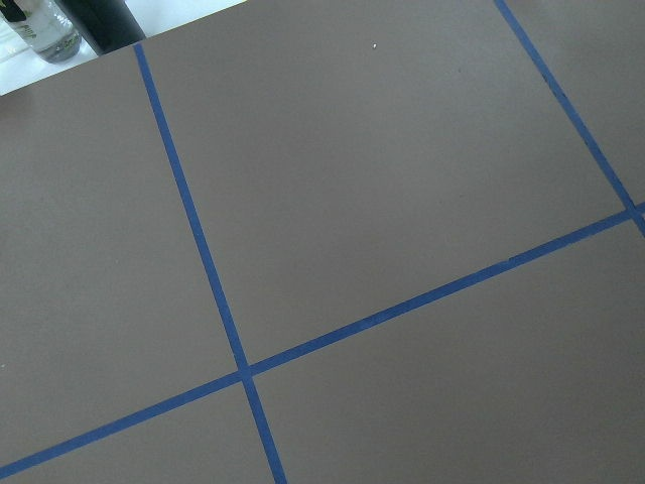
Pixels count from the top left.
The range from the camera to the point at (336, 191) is 0.480 m.
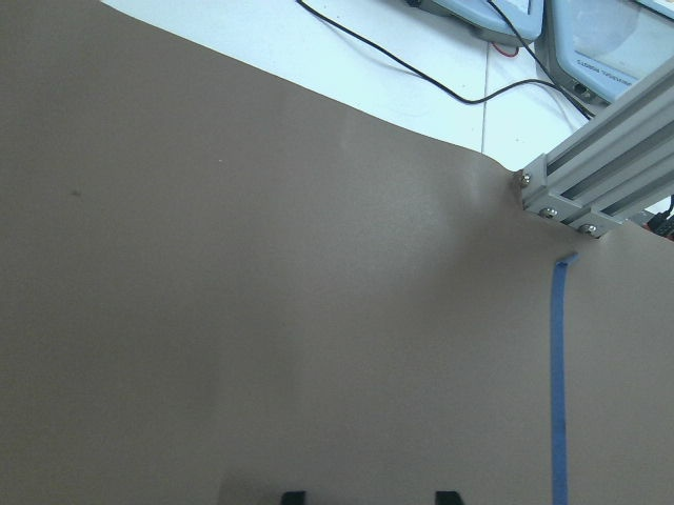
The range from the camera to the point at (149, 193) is 0.244 m.
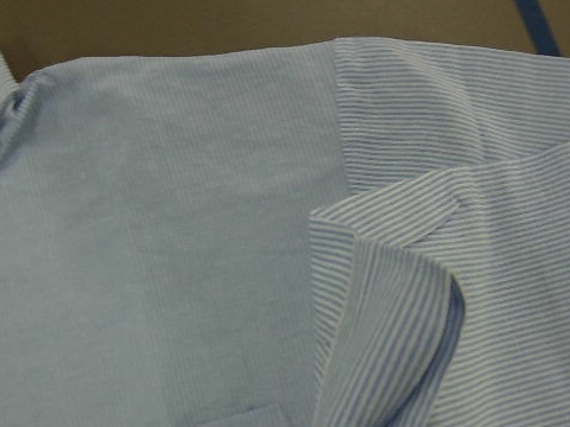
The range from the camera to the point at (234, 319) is 0.274 m.
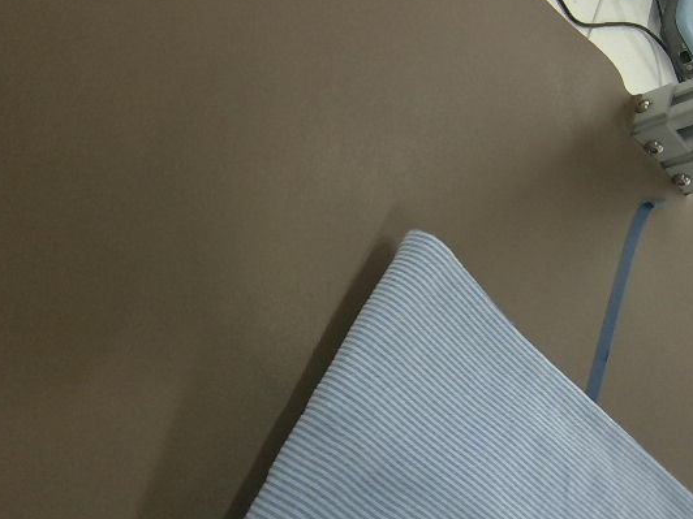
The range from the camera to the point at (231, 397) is 0.212 m.
